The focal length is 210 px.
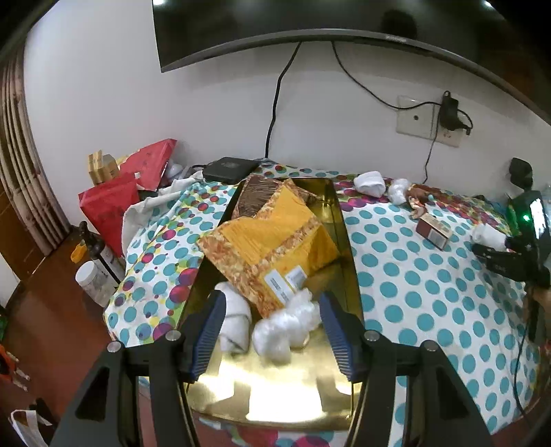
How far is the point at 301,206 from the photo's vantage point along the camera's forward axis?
0.750 ft

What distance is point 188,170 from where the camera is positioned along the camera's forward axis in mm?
566

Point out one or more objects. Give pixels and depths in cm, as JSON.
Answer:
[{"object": "gold tray", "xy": [348, 248], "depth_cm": 21.5}]

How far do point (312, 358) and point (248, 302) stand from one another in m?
0.084

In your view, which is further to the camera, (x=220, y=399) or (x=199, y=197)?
(x=199, y=197)

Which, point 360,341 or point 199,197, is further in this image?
point 199,197

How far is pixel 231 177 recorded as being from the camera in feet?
1.486

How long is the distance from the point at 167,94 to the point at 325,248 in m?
0.596

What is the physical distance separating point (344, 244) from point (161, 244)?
290 mm

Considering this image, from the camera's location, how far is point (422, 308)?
196mm

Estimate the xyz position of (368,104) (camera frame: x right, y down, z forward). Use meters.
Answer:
(0.204, -0.281, 0.349)

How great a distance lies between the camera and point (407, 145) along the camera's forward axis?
0.373m

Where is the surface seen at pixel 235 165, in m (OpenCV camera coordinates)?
(-0.090, -0.176, 0.491)

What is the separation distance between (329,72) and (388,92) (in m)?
0.131

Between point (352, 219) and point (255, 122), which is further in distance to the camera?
point (255, 122)

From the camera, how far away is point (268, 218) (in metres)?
0.235

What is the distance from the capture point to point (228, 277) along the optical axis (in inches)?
7.41

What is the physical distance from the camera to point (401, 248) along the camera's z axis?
27.3cm
